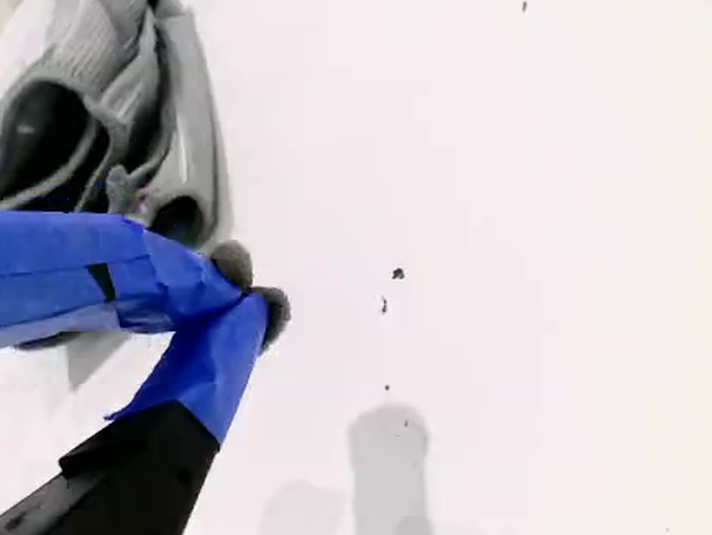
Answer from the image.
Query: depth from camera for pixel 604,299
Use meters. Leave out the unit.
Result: 0.131
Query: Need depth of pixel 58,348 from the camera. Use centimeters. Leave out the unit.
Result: 25.9
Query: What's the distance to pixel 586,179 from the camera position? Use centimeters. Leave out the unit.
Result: 14.2
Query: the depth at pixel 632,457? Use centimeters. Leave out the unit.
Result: 11.8
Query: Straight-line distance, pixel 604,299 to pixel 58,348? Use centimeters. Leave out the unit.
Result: 19.7
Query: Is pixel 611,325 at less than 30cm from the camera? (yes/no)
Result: Yes
